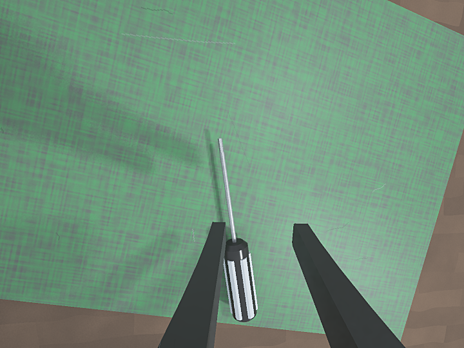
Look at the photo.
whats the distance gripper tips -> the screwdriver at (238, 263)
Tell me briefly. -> Approximately 5.2 cm.
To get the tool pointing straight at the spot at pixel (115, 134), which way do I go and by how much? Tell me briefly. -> Approximately 9.8 cm left and 4.6 cm up.
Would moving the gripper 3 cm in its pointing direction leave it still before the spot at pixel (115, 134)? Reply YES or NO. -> YES.
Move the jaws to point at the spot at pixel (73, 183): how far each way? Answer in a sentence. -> Adjust 12.5 cm left and 1.4 cm up.
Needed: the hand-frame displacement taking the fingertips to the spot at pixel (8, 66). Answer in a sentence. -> The spot at pixel (8, 66) is 15.8 cm left, 8.9 cm up and 4.3 cm forward.
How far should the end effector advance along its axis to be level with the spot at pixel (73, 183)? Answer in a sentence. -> The spot at pixel (73, 183) is 3.5 cm ahead.
